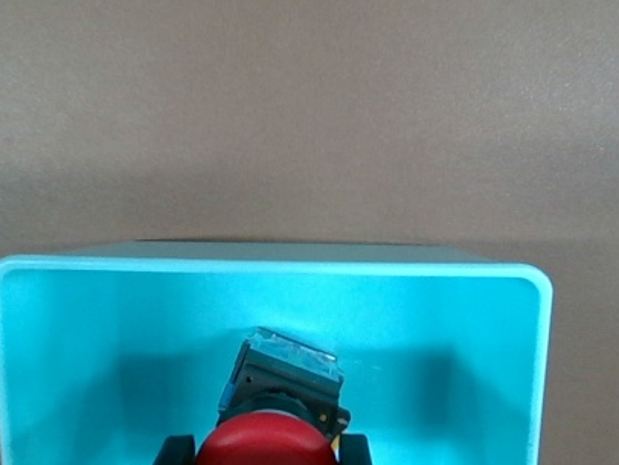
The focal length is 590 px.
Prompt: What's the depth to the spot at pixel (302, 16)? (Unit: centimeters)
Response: 20.6 centimeters, roughly.

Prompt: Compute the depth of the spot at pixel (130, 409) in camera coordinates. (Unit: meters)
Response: Looks like 0.224 meters.

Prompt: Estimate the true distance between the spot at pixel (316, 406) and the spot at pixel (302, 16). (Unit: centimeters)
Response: roughly 13.2 centimeters

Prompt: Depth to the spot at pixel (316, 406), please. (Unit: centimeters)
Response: It's roughly 18.4 centimeters from the lens.

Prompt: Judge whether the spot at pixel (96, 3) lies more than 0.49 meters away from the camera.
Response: No

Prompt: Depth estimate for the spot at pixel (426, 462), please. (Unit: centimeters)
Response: 22.8 centimeters or so.

